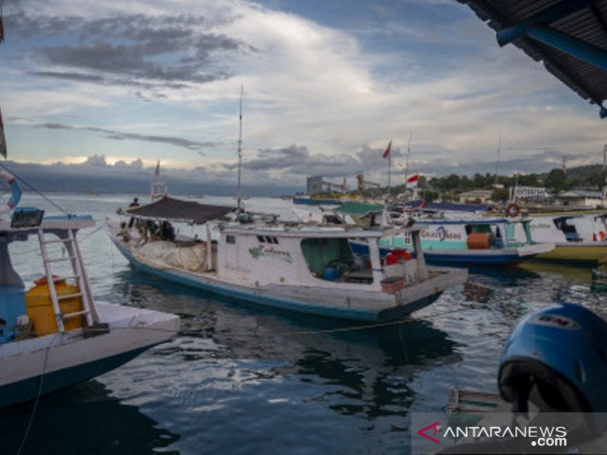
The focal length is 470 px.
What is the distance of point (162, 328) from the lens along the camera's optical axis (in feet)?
29.8

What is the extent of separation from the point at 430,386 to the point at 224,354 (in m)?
5.24

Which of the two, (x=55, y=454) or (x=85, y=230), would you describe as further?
(x=85, y=230)

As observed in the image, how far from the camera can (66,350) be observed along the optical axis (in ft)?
25.8

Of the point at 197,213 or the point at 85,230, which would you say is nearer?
the point at 197,213

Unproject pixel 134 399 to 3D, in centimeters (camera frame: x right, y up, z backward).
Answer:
(-334, -341, -931)

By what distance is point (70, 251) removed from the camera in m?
8.69

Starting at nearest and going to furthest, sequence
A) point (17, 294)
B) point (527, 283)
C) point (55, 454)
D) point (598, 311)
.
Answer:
point (55, 454) < point (17, 294) < point (598, 311) < point (527, 283)

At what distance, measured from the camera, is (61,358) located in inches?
308

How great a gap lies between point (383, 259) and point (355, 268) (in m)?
1.35

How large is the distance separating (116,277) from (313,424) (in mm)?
18035

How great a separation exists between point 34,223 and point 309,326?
28.9ft

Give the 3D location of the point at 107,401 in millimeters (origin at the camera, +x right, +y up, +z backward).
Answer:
(-3805, -3392, -9164)

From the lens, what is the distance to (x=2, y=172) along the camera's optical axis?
8234mm

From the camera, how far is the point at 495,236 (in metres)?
29.2

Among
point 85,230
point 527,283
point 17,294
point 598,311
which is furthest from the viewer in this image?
point 85,230

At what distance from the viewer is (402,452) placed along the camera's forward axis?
7.57 metres

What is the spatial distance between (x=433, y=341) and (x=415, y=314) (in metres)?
2.62

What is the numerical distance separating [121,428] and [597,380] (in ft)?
24.7

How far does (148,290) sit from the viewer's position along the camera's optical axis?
20413 millimetres

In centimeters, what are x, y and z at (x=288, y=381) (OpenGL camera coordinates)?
(-34, -342, -1044)

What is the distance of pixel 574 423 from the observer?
3.99 m
